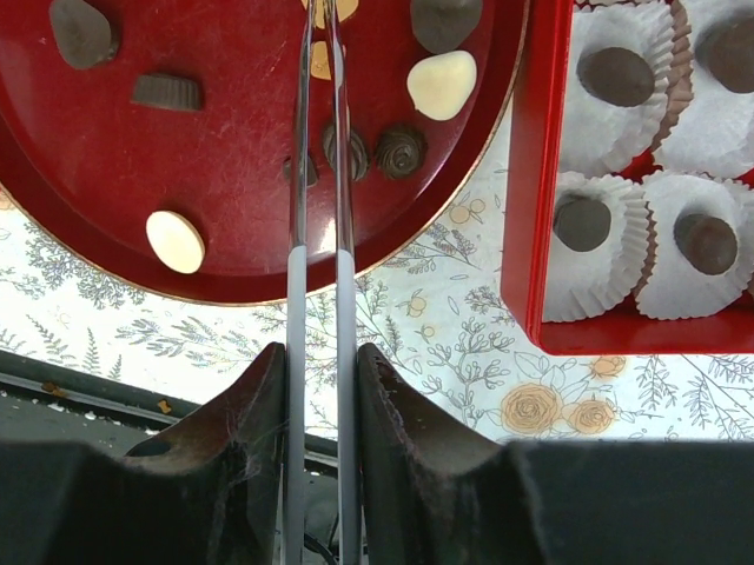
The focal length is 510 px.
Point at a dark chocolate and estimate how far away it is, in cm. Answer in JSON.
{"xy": [615, 75], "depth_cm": 24.8}
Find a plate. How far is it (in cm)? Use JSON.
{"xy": [99, 159], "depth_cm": 29.6}
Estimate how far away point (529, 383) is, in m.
0.331
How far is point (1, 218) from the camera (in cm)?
31.8
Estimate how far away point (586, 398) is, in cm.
33.2
